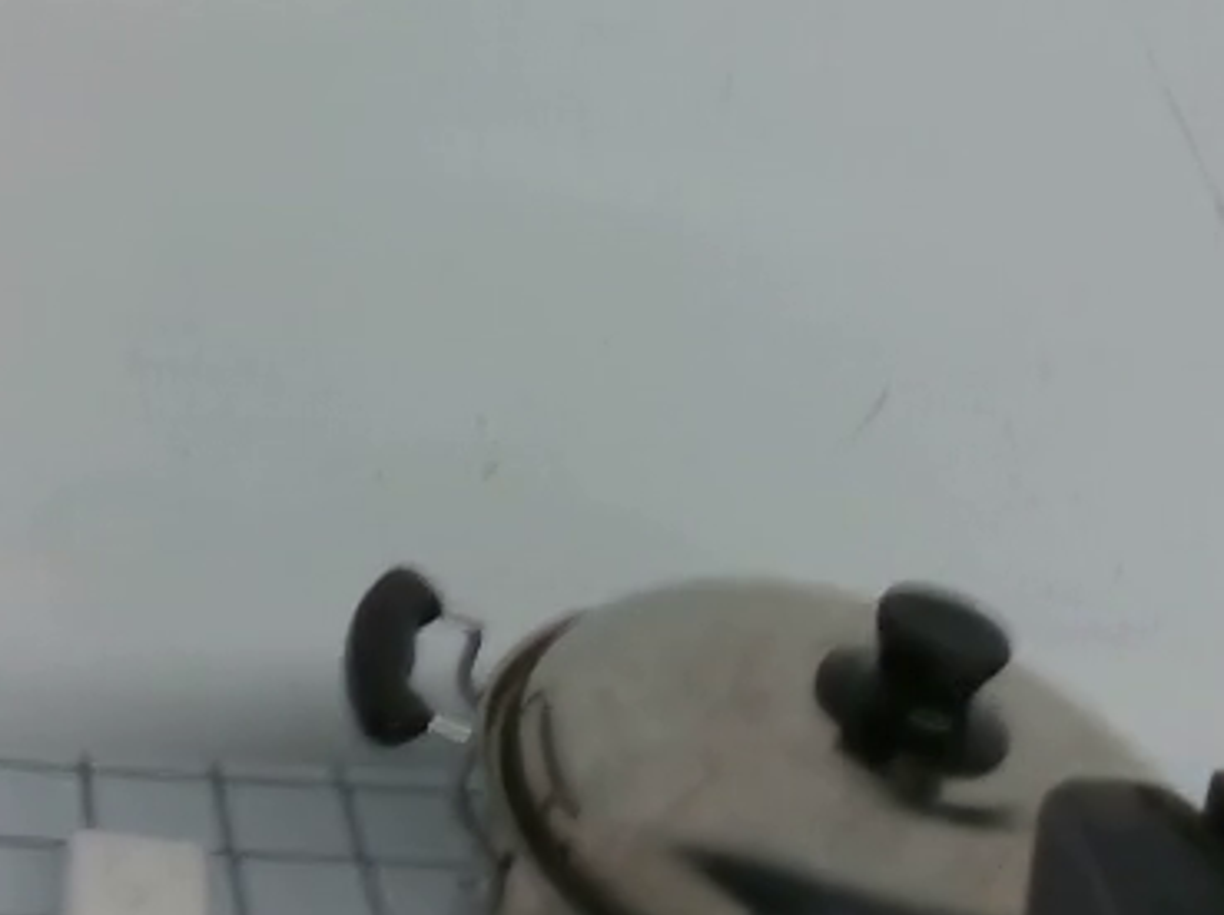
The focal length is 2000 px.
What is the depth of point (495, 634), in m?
0.767
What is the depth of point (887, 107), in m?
0.700
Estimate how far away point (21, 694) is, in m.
0.728
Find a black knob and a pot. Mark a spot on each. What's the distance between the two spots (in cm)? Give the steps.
Black knob: pixel (907, 707), depth ≈ 53.2 cm
Pot: pixel (744, 797), depth ≈ 51.6 cm
Difference across the image ≈ 5.0 cm
Depth difference = 53.2 - 51.6 = 1.6 cm
Total distance = √(difference across the image² + depth difference²) = √(5.0² + 1.6²) = 5.2 cm
